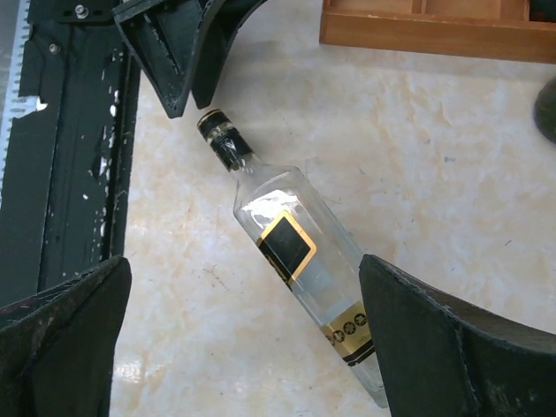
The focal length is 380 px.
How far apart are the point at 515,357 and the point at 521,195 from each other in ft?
1.141

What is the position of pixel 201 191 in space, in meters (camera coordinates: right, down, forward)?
(-0.076, -0.017, 0.376)

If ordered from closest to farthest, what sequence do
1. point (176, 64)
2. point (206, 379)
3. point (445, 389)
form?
1. point (445, 389)
2. point (176, 64)
3. point (206, 379)

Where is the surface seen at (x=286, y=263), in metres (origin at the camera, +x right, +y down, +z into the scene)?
(0.006, 0.043, 0.296)

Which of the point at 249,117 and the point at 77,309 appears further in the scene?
the point at 249,117

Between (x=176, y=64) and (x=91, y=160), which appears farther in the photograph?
(x=91, y=160)

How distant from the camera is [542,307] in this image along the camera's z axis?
0.344 m

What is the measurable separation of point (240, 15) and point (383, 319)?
30.3 centimetres

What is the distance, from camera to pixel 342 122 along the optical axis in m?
0.379

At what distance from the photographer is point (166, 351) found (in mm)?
354

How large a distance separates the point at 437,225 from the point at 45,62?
43.9 centimetres

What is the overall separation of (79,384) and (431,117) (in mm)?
366

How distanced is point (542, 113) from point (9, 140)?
0.524 meters

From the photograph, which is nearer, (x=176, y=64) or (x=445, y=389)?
(x=445, y=389)

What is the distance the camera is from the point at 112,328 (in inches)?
4.92

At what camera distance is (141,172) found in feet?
1.256

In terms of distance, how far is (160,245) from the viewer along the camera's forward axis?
1.214ft

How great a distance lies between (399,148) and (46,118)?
36.5 cm

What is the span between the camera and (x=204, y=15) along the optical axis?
260 millimetres

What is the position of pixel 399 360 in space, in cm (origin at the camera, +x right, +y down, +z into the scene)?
(3.5, 4.4, 11.2)

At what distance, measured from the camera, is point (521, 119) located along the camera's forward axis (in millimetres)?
370

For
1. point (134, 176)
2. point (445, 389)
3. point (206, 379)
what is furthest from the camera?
point (134, 176)

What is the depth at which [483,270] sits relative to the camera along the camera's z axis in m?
0.351
